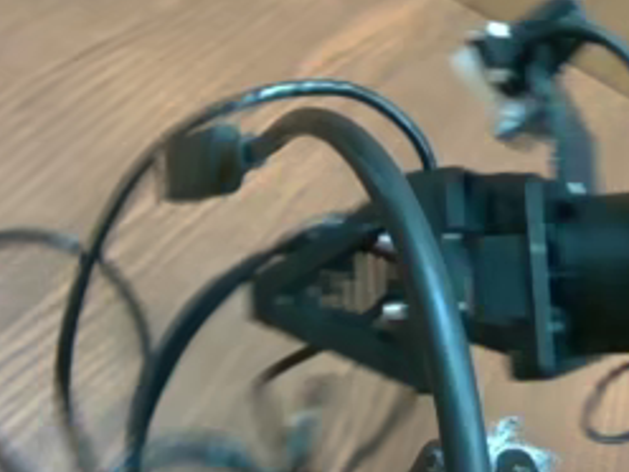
Q: How far does the camera sit from pixel column 82, row 105?
A: Somewhere near 600 mm.
Q: Work out whether pixel column 394, row 422 or pixel column 505, row 44 is the more distant one.
A: Pixel column 394, row 422 sits farther back.
Q: Distance from camera to pixel column 407, row 452 minus distance to pixel column 526, row 313: what is it?
A: 230 mm farther.
Q: How far is pixel column 571, row 206 away from pixel column 82, row 105?
A: Around 418 mm, point to point.
Q: How far does pixel column 125, row 143 lie from the point of view of this shot?
A: Roughly 586 mm.
Q: Find the distance between pixel column 571, row 206 and the camera.
A: It's roughly 268 mm from the lens.
Q: Kindly provide the distance between pixel column 526, row 313 and pixel column 505, row 44.
A: About 100 mm apart.
